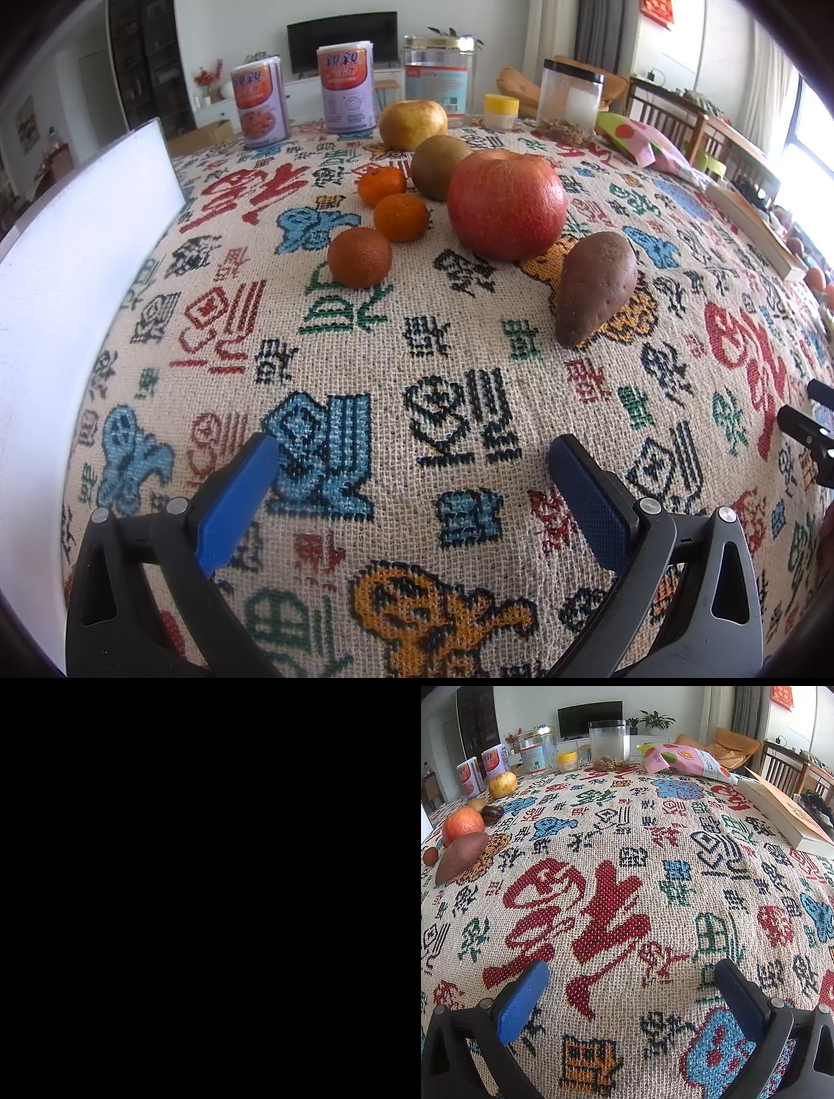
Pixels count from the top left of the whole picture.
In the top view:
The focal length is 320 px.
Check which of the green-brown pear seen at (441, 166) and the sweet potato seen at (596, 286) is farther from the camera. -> My answer is the green-brown pear.
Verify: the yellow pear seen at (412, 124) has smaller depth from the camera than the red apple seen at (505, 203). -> No
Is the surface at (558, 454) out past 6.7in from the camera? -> No
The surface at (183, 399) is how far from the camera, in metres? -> Maybe 0.120m.
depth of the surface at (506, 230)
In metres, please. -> About 0.145m.
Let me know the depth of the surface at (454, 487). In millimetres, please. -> The camera is 103mm from the surface at (454, 487).
